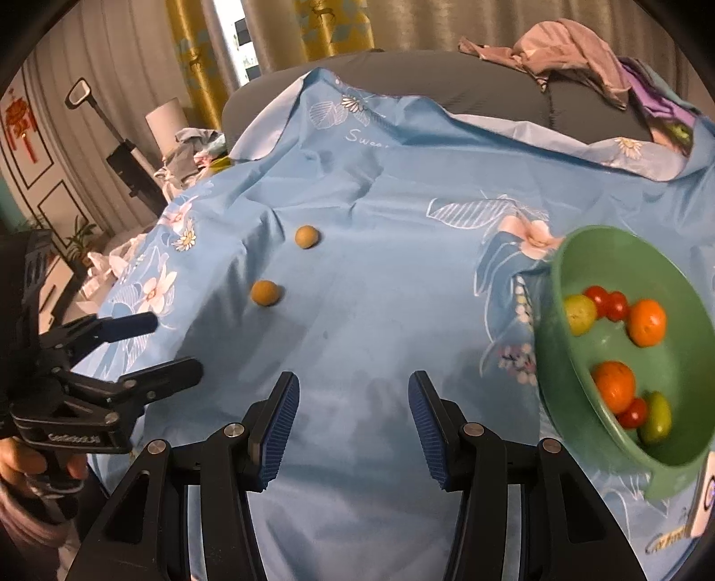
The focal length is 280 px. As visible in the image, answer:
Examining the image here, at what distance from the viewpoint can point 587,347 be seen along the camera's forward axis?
6.79 inches

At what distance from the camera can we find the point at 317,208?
1.000 ft

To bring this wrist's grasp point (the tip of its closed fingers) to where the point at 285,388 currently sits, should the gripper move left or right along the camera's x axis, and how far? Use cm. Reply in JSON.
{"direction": "left", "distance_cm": 2.7}

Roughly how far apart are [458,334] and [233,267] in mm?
229

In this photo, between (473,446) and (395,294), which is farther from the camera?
(395,294)

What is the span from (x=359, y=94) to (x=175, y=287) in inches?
17.13

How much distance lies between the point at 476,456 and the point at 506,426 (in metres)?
0.100

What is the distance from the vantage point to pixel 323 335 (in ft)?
0.763

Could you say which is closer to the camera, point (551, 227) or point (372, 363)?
point (372, 363)

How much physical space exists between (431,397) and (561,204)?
355 millimetres

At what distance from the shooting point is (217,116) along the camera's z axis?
85.7 centimetres

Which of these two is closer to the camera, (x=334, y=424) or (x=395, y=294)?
(x=334, y=424)

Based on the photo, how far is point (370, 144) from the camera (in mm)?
475

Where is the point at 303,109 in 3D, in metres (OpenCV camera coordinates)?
(-0.107, -0.401, 0.448)

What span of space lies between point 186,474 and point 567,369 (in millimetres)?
170

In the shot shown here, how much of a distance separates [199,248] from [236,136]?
0.409 metres

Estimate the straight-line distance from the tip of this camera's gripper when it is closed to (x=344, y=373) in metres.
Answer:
0.080

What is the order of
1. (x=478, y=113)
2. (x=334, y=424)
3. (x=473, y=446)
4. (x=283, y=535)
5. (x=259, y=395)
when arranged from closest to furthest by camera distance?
1. (x=473, y=446)
2. (x=283, y=535)
3. (x=334, y=424)
4. (x=259, y=395)
5. (x=478, y=113)

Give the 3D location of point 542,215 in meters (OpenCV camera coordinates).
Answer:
(0.223, -0.110, 0.262)

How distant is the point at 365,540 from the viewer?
4.80 inches

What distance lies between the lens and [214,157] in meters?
0.612

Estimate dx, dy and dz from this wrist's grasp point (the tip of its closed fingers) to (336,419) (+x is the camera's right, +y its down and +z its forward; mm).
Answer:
(-15, 44, 56)

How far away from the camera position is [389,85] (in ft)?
1.301

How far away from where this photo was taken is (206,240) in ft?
1.101

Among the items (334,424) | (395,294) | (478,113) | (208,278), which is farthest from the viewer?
(478,113)

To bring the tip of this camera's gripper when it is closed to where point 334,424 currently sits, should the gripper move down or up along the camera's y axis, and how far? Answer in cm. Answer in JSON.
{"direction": "down", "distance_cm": 4.7}

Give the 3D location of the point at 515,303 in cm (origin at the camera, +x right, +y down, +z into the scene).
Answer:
(12.1, -0.2, 18.3)
